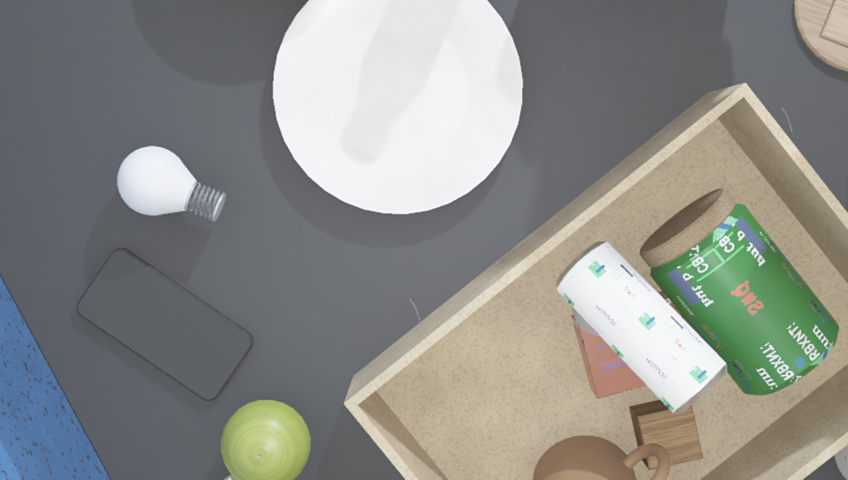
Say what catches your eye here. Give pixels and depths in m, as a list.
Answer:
- block (666, 432): 0.977 m
- can (640, 326): 0.875 m

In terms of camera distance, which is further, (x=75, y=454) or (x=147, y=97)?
(x=75, y=454)

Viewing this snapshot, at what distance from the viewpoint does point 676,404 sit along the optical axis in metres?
0.87

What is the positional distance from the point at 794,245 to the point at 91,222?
0.59 meters

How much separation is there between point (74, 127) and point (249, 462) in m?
0.32

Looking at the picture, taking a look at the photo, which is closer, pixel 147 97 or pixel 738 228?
pixel 738 228

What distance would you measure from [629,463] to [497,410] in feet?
0.39

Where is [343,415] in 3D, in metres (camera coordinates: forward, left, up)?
(1.026, 0.068, -0.149)

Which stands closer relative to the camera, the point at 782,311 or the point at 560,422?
the point at 782,311

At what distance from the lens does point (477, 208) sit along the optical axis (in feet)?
3.33

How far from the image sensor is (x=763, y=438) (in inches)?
39.62

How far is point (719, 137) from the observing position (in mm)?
1008

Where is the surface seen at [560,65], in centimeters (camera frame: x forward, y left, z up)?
(100.7, -11.4, 14.5)

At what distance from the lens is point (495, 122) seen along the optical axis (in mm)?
996

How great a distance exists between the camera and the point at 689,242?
2.939ft

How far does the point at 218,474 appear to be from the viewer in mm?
1029

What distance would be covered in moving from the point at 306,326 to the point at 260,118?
17.9 cm

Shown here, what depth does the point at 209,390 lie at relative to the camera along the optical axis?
101.6 cm
